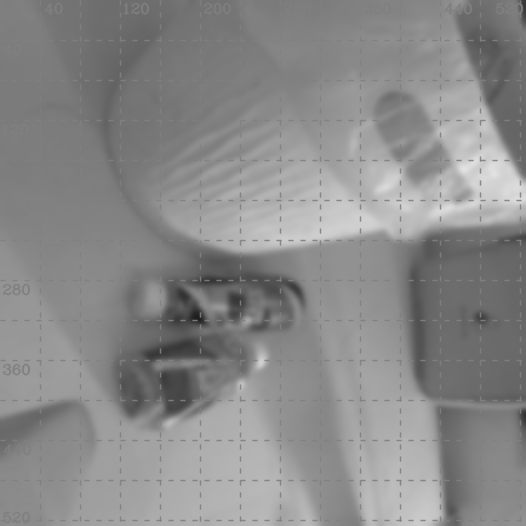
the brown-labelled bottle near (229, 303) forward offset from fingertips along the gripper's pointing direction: 26.0 cm
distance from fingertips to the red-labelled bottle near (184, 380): 25.1 cm
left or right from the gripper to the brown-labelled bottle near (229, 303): left
